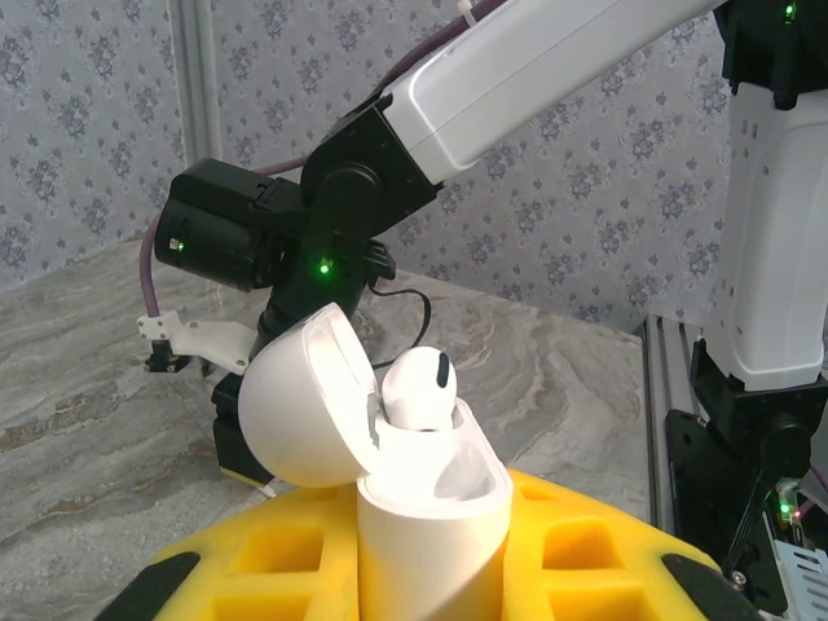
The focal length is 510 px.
> With the camera at the origin and axes x right, y down, z forward, what are the coordinates of the lid in millimeters?
(-13, 11, 60)
> how far is the earbud from the camera along each axis (x right, y down, z forward)? give three numbers in millimeters.
(0, 13, 93)
